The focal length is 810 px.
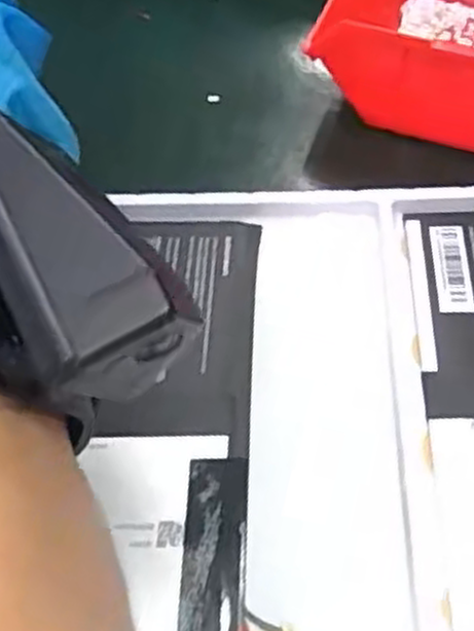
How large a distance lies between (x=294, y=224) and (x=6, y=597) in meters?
0.210

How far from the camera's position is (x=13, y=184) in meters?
0.191

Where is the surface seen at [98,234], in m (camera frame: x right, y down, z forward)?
(-0.030, -0.019, 0.186)

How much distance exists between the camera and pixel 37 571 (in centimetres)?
18.7

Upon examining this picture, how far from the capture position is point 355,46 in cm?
34.3

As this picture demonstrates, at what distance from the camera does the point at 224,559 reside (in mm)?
287

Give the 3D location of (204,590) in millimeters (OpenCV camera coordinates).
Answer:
(-9, 87, 286)

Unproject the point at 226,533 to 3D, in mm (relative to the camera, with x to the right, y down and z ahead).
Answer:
(-2, 72, 291)

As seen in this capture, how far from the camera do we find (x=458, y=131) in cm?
36.2

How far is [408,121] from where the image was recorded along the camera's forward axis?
36.9 centimetres

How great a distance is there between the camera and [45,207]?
189mm

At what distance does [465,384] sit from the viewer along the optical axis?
308mm

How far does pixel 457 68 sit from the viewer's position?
32.8 centimetres
